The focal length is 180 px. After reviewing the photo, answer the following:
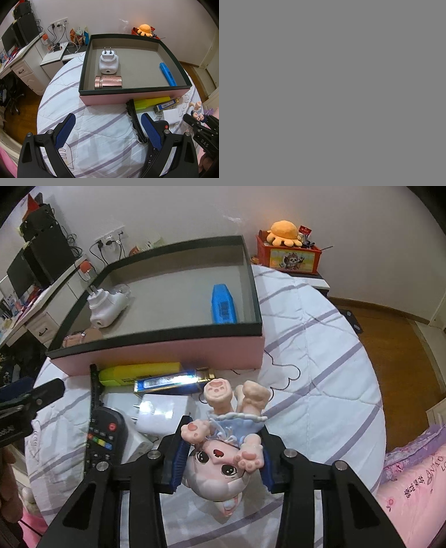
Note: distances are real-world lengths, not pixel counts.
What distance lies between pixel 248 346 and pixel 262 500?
127 mm

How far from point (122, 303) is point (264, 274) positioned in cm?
23.4

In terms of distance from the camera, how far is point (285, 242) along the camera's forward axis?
2.279 ft

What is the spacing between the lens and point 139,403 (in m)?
0.167

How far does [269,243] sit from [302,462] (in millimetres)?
1010

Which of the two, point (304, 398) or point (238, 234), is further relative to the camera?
point (238, 234)

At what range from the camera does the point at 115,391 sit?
176 mm

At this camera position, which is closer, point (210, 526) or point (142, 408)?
point (210, 526)

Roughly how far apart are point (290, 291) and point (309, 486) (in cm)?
24.9

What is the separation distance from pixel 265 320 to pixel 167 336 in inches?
4.79

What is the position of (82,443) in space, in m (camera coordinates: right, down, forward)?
(-0.161, 0.085, 0.143)

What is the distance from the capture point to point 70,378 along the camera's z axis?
0.642ft

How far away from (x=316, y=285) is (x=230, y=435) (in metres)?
0.959

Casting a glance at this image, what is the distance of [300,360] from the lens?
0.561ft

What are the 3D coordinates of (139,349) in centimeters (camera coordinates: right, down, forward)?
(-7.6, -1.6, 15.1)

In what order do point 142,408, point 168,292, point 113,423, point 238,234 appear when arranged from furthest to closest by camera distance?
point 238,234 > point 168,292 > point 142,408 > point 113,423

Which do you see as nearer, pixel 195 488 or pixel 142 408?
pixel 195 488

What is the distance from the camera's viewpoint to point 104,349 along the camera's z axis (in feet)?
0.492

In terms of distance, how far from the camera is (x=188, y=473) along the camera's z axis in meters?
0.087

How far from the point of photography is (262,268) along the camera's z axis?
27.6 cm

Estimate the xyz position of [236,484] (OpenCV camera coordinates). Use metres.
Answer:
(0.008, 0.064, 0.081)

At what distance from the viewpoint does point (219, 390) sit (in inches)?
3.60

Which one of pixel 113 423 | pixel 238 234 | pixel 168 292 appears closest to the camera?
pixel 113 423
